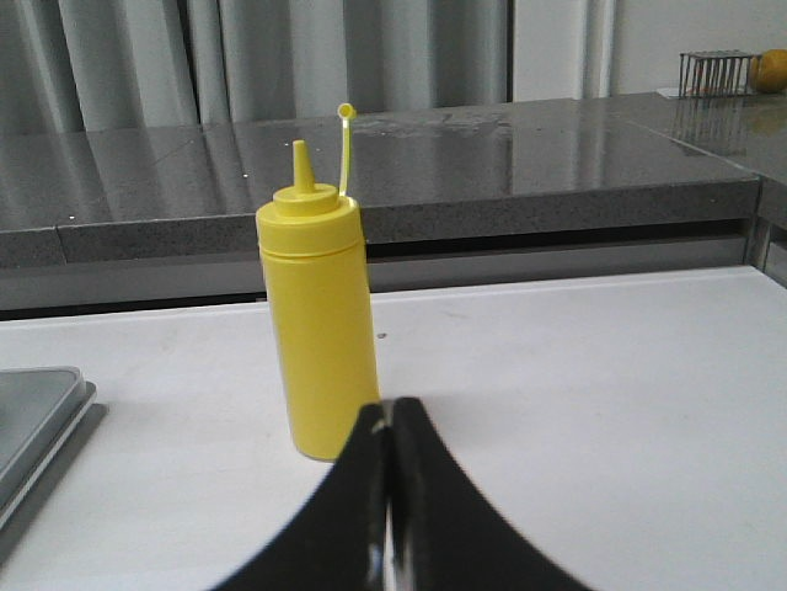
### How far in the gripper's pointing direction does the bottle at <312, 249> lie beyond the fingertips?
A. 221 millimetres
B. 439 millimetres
A

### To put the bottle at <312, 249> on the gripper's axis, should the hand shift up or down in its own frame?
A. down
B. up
A

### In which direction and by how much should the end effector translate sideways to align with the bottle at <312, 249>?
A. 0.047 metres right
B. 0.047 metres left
B

